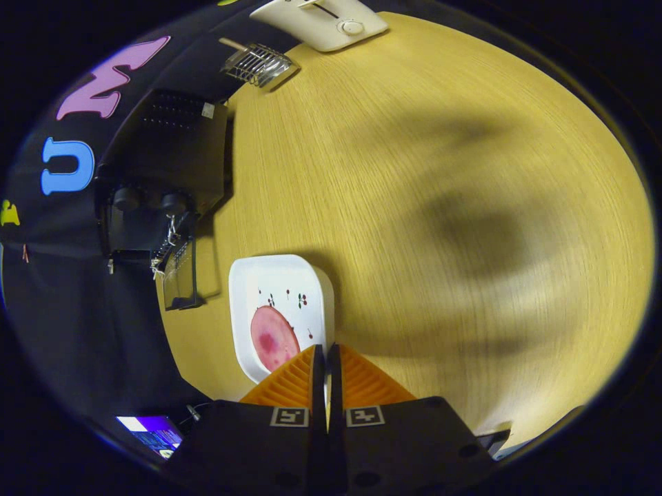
The camera is separated from the wooden table at (x=434, y=207) by 145 mm.
The camera is separated from point (x=301, y=177) by 218 mm.
The camera is separated from point (x=461, y=248) by 132 mm.
The camera is separated from the black toaster oven at (x=162, y=176) by 196 mm.
